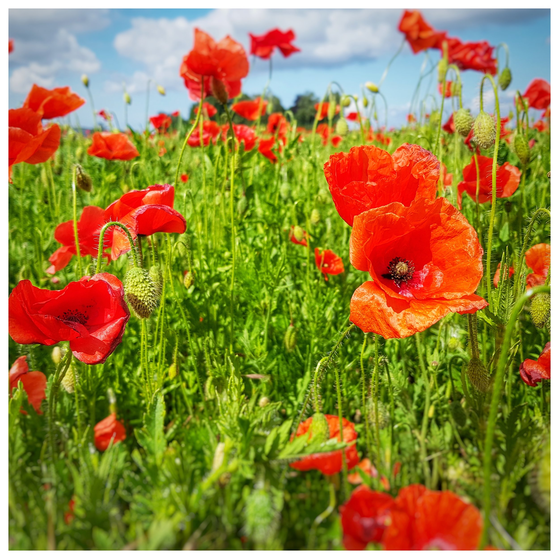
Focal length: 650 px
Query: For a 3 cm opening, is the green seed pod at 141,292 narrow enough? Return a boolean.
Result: True
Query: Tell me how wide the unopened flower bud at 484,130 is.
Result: Approximately 1.2 cm.
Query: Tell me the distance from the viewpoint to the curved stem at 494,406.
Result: The depth is 22.1 cm.
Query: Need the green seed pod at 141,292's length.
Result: I'd guess 2.3 cm.
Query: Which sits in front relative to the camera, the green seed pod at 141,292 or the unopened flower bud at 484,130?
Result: The green seed pod is closer.
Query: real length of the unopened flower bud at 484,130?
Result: Somewhere around 2.2 cm.
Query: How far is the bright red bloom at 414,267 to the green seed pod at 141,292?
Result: Looks like 12.2 cm.
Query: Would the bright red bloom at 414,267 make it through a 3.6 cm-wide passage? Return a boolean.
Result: False
